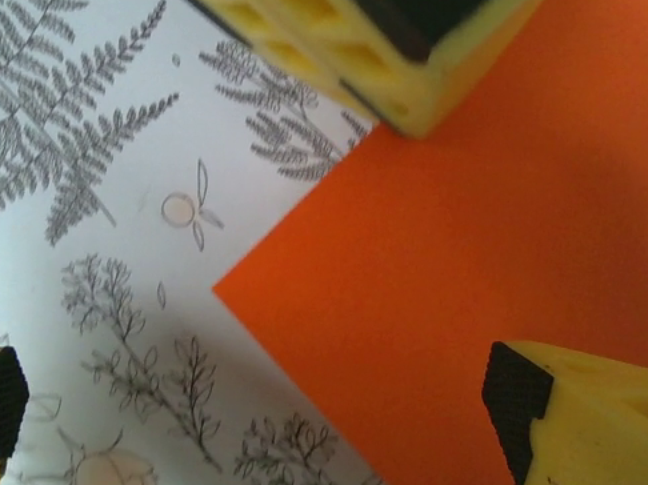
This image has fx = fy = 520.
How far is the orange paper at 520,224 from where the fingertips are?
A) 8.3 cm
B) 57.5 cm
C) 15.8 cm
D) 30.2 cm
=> A
